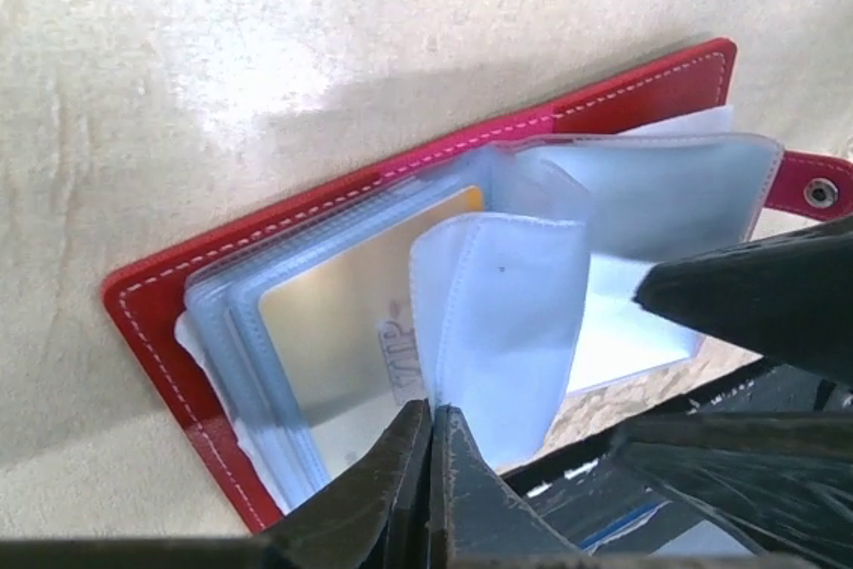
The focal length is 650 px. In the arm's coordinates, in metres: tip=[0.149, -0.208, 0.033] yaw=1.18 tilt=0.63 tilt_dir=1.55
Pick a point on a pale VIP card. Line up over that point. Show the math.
Pale VIP card: pixel (337, 311)
Where the gripper would land: (403, 381)
Gap right in the picture ~ -0.014 m
Gap up in the picture ~ 0.026 m
Picture right, in the arm's axes = (cos(yaw), sin(yaw)) = (cos(1.18), sin(1.18)) = (0.381, 0.925)
Picture up, in the arm's axes = (-sin(yaw), cos(yaw)) = (-0.925, 0.381)
Move = gap right * picture right + gap up * picture up = -0.014 * (0.381, 0.925) + 0.026 * (-0.925, 0.381) = (-0.029, -0.003) m
Goal = tip + move = (0.149, -0.208) + (-0.029, -0.003) = (0.120, -0.211) m
Length of the move = sqrt((-0.029)**2 + (-0.003)**2) = 0.029 m
Lined up to begin with (within 0.02 m)? 0.029 >= 0.02, so no
